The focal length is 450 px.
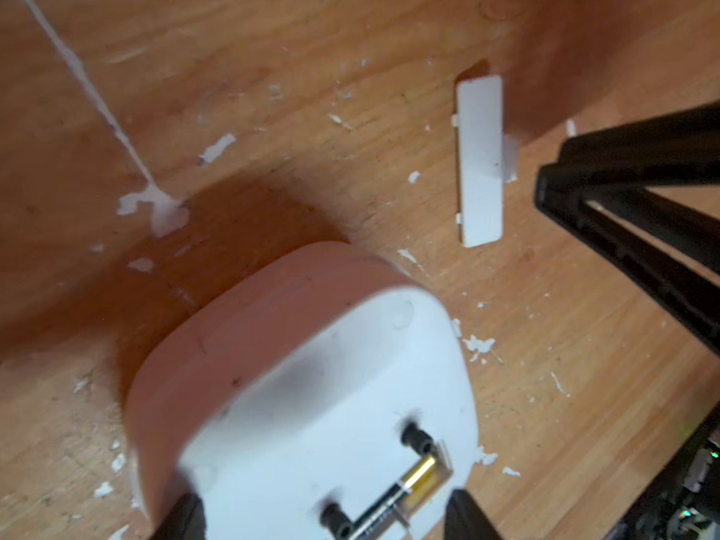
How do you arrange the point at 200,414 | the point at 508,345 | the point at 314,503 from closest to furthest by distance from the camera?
1. the point at 200,414
2. the point at 314,503
3. the point at 508,345

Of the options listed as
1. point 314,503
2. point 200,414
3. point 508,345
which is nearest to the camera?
point 200,414

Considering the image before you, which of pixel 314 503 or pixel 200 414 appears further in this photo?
pixel 314 503

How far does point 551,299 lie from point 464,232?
76 millimetres

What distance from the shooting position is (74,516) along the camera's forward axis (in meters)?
0.12

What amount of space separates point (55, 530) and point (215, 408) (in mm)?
69

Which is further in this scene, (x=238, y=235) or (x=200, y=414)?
(x=238, y=235)

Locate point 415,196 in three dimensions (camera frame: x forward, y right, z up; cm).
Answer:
(15.6, 1.8, 2.4)

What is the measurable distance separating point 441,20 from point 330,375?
108 mm

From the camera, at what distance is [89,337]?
0.352 ft

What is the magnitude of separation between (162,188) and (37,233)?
0.093 ft

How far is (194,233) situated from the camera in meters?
0.12

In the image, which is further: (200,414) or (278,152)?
(278,152)

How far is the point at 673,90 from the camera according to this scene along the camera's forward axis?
233 mm

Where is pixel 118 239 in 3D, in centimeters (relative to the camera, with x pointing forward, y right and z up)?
(10.5, -5.9, 0.7)

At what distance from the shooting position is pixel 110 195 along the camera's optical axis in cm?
10.1

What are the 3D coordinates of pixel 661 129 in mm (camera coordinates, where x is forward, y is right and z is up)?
(143, 90, 40)

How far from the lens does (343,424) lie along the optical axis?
0.362ft

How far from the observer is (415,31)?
0.14 meters

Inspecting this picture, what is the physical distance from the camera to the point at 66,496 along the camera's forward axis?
0.12 meters

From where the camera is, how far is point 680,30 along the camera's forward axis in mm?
222

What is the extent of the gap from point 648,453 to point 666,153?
0.986 feet

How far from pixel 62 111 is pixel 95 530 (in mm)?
106
